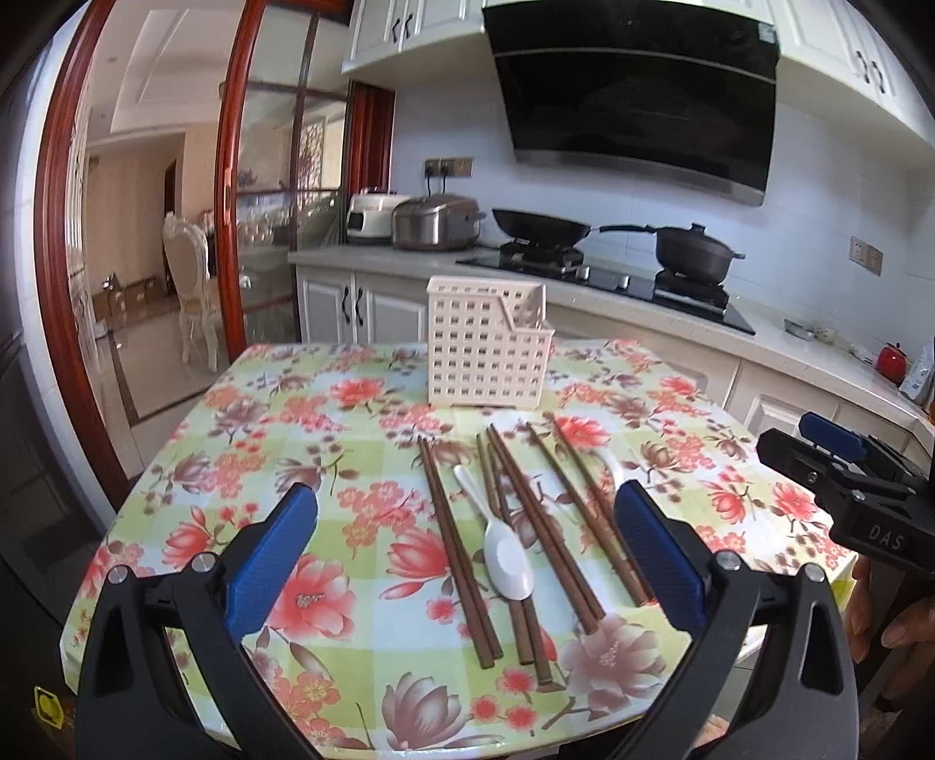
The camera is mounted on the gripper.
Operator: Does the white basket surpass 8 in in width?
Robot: No
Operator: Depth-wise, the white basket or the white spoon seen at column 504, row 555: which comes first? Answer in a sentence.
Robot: The white spoon is closer.
